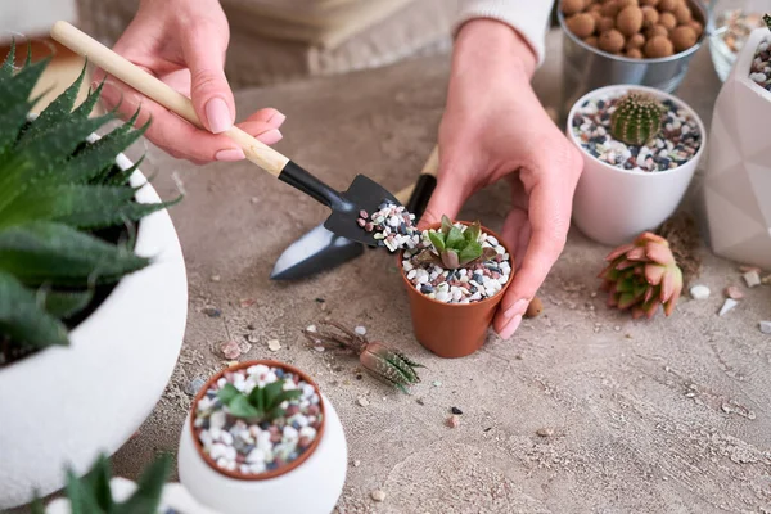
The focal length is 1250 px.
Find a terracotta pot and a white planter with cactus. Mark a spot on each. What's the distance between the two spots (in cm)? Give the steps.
Terracotta pot: pixel (452, 316), depth ≈ 62.5 cm
White planter with cactus: pixel (632, 159), depth ≈ 70.0 cm
Offset in the image plane ≈ 13.4 cm
Depth offset = 70.0 - 62.5 = 7.5 cm
Straight-line distance = sqrt(offset in the image plane^2 + depth offset^2) = sqrt(13.4^2 + 7.5^2) = 15.4 cm
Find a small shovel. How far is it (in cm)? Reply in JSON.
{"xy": [249, 145], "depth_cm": 64.3}
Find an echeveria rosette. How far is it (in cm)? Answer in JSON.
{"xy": [643, 276], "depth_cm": 66.5}
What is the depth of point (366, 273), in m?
0.701
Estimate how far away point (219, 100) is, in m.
0.631
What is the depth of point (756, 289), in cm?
69.5
